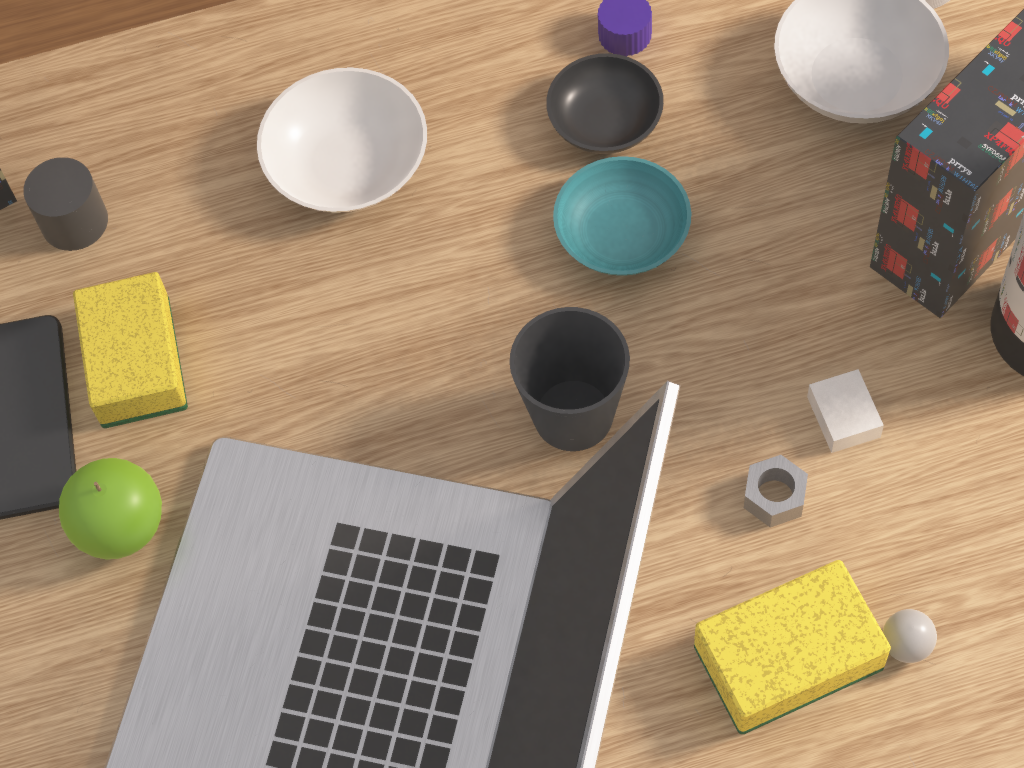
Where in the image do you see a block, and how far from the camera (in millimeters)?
(845, 411), 1349 millimeters

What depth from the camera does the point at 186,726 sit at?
4.210ft

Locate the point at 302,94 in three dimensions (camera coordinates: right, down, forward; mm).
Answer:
(-154, -212, 1482)

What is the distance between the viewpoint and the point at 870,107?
1.47m

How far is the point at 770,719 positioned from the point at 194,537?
1.297 feet

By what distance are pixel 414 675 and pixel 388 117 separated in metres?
0.43

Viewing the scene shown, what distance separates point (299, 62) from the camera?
1.52 meters

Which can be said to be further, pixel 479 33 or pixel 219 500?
pixel 479 33

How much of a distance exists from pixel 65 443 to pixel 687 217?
0.46 metres

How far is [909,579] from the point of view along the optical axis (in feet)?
4.31

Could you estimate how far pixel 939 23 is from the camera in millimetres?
1460

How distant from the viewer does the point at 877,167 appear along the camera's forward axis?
1.46 m

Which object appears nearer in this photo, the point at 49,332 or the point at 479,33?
the point at 49,332

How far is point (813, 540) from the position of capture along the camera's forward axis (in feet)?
4.36

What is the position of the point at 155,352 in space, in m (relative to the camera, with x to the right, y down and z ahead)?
(-0.243, -0.021, 1.378)

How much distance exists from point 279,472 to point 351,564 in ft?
0.28

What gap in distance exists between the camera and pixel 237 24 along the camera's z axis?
154.4 centimetres

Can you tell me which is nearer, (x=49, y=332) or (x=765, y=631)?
(x=765, y=631)

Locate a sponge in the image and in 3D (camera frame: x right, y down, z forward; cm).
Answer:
(129, 350), at (-26.1, -2.3, 138.0)
